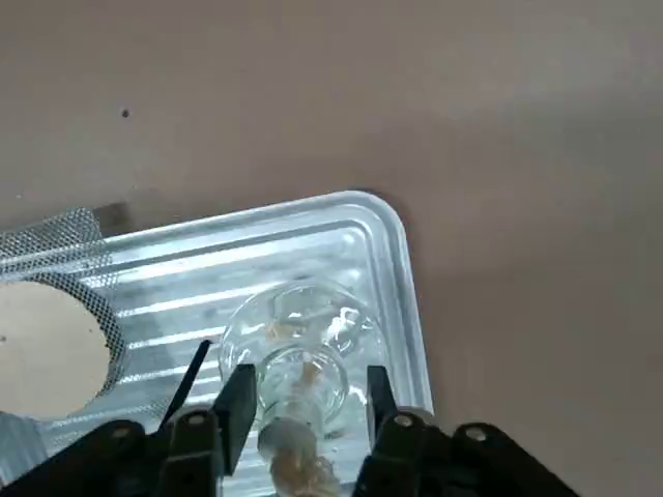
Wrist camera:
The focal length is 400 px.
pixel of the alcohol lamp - (295, 357)
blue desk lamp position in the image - Not visible
